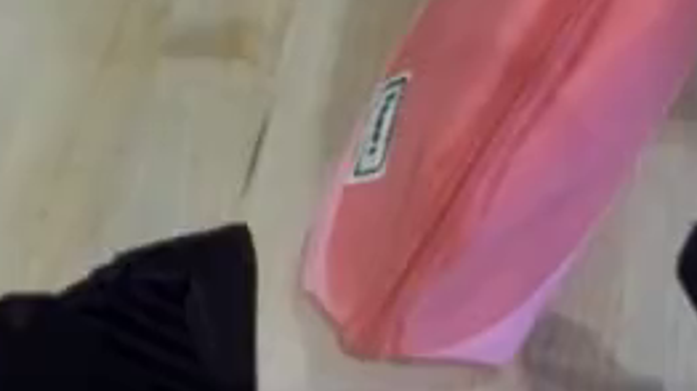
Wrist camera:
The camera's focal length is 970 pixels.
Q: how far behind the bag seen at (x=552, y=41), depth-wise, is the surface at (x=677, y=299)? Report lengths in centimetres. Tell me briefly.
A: Estimated 6.6cm.
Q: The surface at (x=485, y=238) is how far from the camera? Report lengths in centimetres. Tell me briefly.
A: It's 27.8cm away.
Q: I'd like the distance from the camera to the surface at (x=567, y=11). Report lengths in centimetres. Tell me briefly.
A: I'd say 28.6cm.
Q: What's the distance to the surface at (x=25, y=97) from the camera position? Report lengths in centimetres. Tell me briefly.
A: About 35.9cm.
